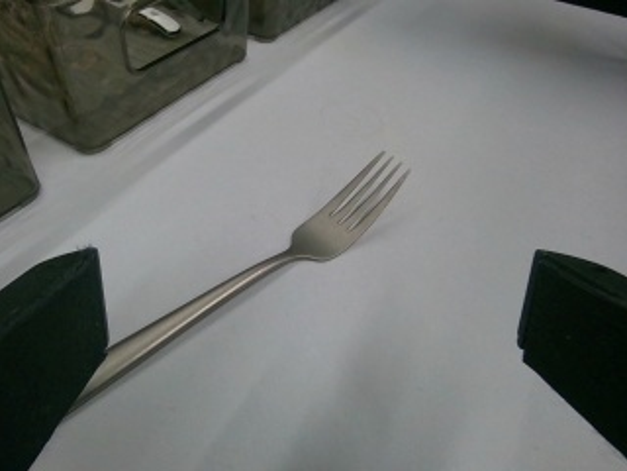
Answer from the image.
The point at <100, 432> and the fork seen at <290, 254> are 10.0 centimetres apart.
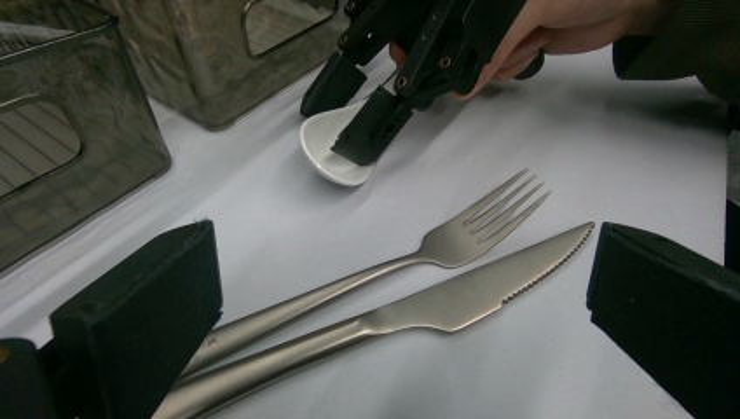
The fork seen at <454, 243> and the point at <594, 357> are 7.3 centimetres apart.
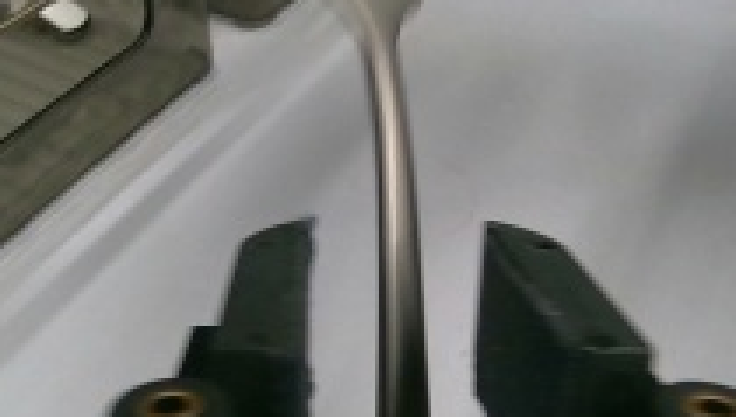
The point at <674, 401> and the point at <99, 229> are 19.1 centimetres apart.
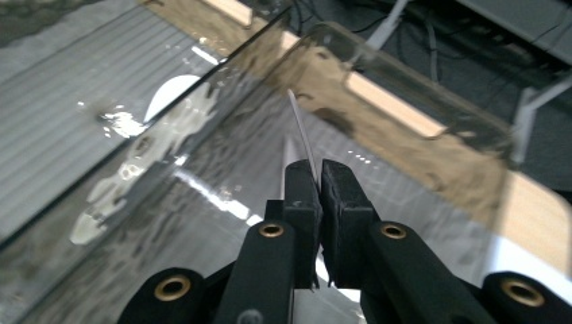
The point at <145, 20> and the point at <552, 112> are 175.2 centimetres apart.
